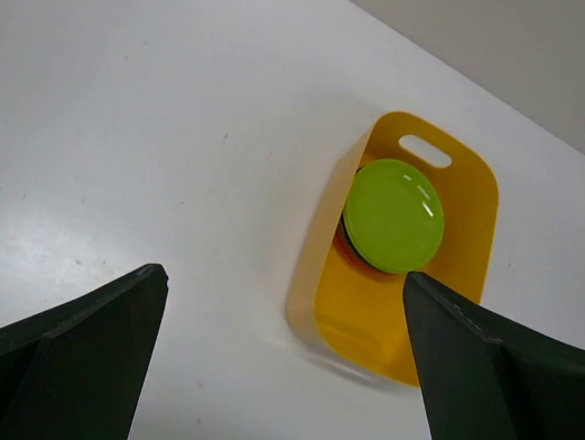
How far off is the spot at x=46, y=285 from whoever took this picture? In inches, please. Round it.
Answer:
18
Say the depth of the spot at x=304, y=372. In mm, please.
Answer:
545
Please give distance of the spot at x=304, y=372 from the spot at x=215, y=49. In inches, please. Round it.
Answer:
17
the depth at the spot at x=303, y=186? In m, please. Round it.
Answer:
0.60
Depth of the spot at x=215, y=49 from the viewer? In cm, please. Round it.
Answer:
60
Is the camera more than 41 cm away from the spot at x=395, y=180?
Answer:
Yes.
